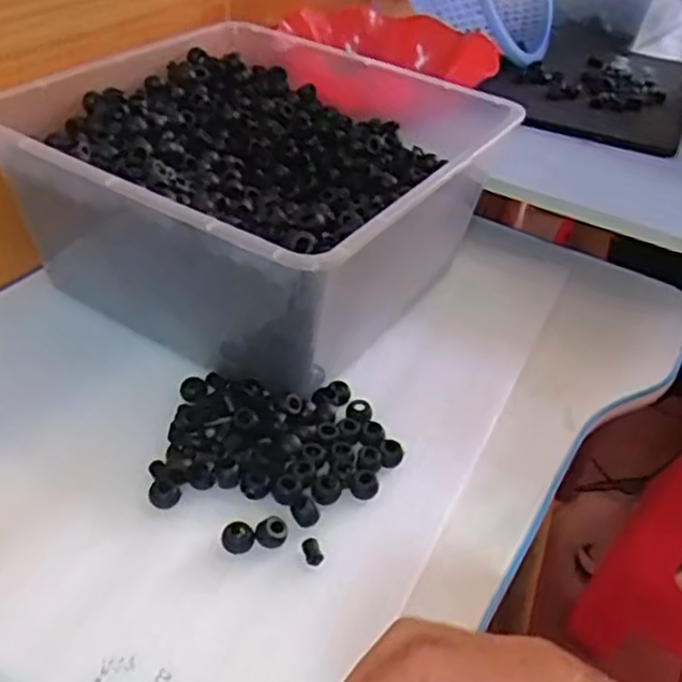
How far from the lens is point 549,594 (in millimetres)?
1130

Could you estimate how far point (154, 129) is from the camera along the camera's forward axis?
1.865 ft

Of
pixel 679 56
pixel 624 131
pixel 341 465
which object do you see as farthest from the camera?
pixel 679 56

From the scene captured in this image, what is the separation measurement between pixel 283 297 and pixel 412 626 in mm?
204

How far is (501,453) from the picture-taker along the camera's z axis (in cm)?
50.4

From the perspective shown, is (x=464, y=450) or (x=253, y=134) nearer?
(x=464, y=450)

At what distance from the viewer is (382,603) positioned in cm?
39.9

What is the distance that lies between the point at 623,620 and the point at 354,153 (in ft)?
2.46

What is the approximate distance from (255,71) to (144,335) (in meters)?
0.28

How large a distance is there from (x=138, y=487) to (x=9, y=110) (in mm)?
300

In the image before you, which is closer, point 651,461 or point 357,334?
point 357,334

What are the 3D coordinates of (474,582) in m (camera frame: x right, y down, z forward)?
(0.077, 0.140, 0.426)

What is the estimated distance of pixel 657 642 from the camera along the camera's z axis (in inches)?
38.26

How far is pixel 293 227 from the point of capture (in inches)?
17.88

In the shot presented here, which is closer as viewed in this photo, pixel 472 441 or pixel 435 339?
pixel 472 441

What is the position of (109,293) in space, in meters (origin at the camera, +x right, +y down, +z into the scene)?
(-0.171, -0.035, 0.546)

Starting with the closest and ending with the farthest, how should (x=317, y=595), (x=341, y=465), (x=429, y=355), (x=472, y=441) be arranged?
(x=317, y=595) < (x=341, y=465) < (x=472, y=441) < (x=429, y=355)

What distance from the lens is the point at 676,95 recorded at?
85.1 cm

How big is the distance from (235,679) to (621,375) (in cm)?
45.8

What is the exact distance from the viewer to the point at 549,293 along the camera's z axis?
2.221ft

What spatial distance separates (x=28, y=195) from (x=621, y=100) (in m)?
0.66

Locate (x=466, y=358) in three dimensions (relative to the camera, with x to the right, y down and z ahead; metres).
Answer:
(0.098, 0.014, 0.576)

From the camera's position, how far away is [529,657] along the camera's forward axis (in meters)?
0.26
